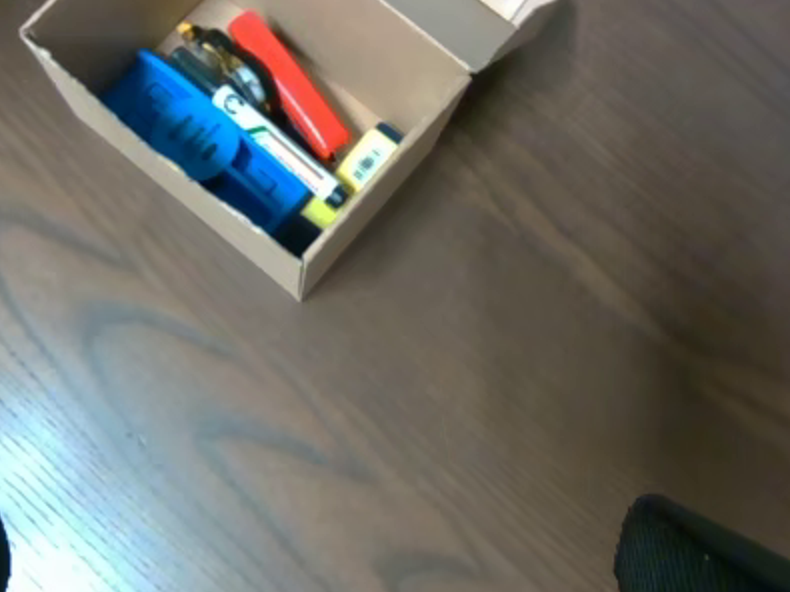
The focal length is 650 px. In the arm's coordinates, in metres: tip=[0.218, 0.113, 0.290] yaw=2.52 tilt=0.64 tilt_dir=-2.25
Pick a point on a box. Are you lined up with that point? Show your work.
Box: at (395, 21)
Where the gripper would land if lowered straight down: (286, 470)
Error right in the image: about 0.051 m
Error up in the image: about 0.232 m
Image right, in the arm's axes = (cos(yaw), sin(yaw)) = (cos(2.52), sin(2.52)) = (-0.813, 0.582)
Image up, in the arm's axes = (-sin(yaw), cos(yaw)) = (-0.582, -0.813)
Move = error right * image right + error up * image up = 0.051 * (-0.813, 0.582) + 0.232 * (-0.582, -0.813) = (-0.176, -0.159) m
Goal = tip + move = (0.218, 0.113) + (-0.176, -0.159) = (0.042, -0.046) m
Length of the move = sqrt((-0.176)^2 + (-0.159)^2) = 0.237 m
Lined up (within 0.02 m)? 0.237 >= 0.02, so no
